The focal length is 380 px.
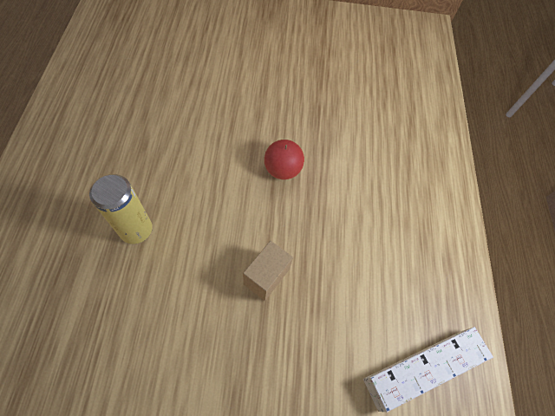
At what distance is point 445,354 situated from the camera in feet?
1.741

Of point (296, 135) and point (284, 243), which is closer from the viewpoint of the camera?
point (284, 243)

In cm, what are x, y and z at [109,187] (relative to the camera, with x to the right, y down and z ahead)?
(-22.1, -2.7, 50.5)

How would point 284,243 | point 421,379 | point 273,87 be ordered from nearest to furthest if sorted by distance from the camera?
point 421,379, point 284,243, point 273,87

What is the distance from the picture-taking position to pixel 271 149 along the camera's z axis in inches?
25.26

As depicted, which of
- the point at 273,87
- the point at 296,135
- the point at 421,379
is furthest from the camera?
the point at 273,87

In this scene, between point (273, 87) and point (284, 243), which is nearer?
point (284, 243)

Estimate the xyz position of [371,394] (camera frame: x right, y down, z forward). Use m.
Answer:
(0.130, 0.259, 0.531)

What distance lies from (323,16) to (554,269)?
135.1 cm

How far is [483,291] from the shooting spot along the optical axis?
2.018 feet

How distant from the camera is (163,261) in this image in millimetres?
603

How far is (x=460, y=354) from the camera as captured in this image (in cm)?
53.2

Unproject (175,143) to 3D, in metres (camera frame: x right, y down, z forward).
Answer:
(-0.187, -0.119, 0.704)

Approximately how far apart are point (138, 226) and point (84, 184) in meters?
0.165

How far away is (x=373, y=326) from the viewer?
0.579 meters

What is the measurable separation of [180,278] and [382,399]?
333mm

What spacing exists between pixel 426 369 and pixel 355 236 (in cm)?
22.4

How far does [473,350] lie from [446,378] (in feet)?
0.194

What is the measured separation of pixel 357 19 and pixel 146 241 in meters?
0.691

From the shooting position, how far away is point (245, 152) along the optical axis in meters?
0.705

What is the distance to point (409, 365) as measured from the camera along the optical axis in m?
0.521

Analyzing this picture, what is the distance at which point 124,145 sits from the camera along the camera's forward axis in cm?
69.5
